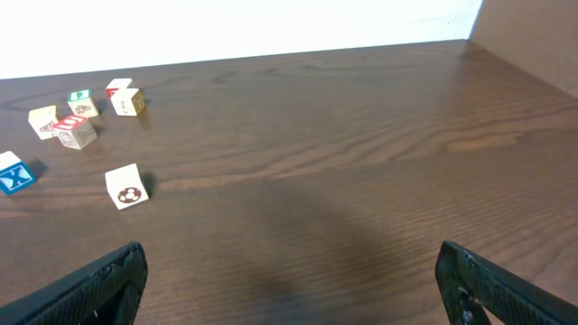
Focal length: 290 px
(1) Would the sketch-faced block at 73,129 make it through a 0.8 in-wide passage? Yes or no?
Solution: No.
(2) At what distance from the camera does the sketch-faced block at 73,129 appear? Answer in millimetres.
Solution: 356 mm.
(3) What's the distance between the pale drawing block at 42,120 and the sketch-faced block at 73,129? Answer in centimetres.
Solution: 5.7 cm.
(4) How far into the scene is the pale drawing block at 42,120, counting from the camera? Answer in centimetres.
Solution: 37.3 cm.
